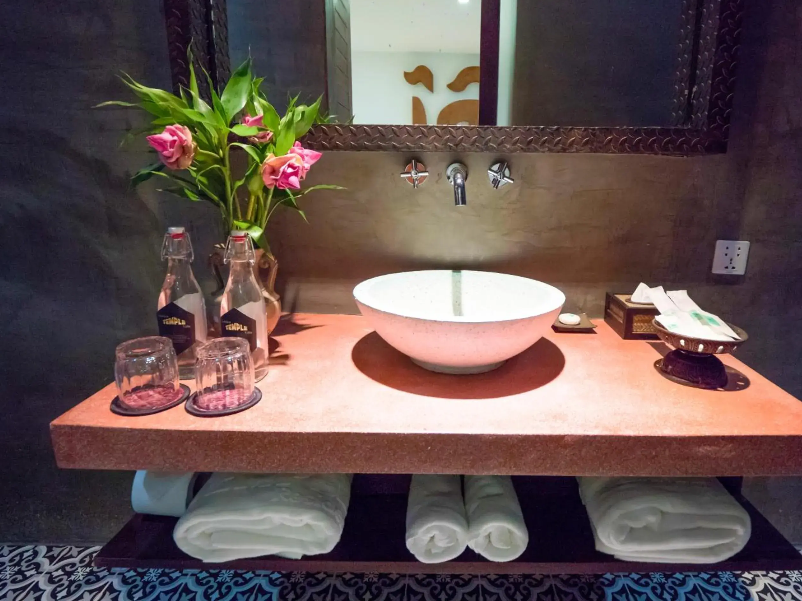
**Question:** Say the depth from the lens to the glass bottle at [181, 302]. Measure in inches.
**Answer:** 37.7

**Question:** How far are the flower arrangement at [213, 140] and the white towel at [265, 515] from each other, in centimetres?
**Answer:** 68.0

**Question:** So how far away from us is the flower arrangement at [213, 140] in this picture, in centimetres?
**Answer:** 97.9

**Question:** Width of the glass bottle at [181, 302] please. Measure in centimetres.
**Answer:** 8.3

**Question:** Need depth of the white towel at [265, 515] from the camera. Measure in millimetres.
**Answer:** 927

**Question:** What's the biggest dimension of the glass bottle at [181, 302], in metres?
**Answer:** 0.274

